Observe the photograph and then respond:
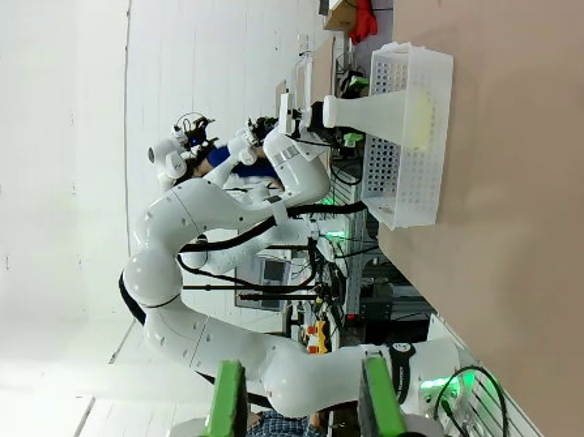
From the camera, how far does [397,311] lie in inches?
85.02

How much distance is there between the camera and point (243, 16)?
4451 millimetres

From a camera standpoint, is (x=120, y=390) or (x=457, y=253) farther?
(x=120, y=390)

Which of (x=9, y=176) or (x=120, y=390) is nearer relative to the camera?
(x=120, y=390)

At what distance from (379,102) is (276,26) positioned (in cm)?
411.9

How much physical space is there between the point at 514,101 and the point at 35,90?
484.1cm

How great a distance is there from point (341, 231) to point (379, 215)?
1223mm

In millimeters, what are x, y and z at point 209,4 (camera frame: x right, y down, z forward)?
(-810, -2158, 4363)

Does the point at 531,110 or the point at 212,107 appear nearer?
the point at 531,110

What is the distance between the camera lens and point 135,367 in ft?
13.664

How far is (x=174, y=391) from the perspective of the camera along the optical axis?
3.900 meters

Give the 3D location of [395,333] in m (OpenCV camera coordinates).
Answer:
(0.536, 0.588, 2.348)

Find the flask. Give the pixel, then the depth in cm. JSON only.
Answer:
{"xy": [389, 108], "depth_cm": 81.2}

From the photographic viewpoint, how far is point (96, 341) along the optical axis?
14.716 feet

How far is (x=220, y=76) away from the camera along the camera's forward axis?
179.99 inches

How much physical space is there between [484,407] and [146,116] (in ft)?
14.439

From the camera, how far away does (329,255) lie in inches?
79.32

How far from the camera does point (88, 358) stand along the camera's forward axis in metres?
4.228
